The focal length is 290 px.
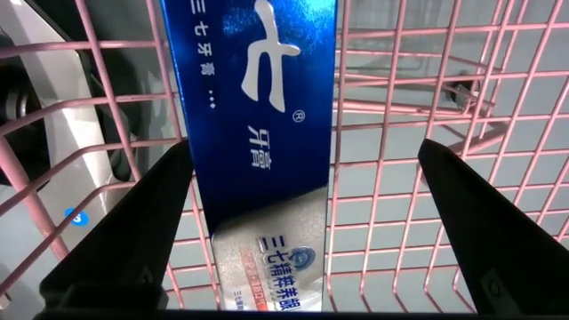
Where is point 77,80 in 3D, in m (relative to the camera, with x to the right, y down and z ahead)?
(-0.355, -0.143, 0.513)

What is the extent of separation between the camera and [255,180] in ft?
0.273

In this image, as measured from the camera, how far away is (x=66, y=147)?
1.853ft

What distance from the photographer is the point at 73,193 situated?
620 millimetres

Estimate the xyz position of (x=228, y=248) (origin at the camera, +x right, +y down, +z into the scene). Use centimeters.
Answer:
(-1.7, 2.8, 9.4)

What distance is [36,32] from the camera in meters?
0.468

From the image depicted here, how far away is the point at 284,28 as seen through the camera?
66 millimetres

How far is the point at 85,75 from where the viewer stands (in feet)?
1.687

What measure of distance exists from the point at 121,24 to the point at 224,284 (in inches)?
29.86

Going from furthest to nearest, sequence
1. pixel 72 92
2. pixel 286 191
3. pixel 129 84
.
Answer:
pixel 129 84 → pixel 72 92 → pixel 286 191

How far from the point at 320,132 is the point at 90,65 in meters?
0.582

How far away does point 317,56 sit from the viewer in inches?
2.77

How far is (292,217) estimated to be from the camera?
0.307 feet

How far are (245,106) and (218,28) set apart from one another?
1.8cm

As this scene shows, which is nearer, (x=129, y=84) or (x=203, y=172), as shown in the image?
(x=203, y=172)

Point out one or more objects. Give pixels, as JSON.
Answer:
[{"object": "cart", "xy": [401, 106]}]

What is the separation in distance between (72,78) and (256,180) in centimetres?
57.5

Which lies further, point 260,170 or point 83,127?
point 83,127
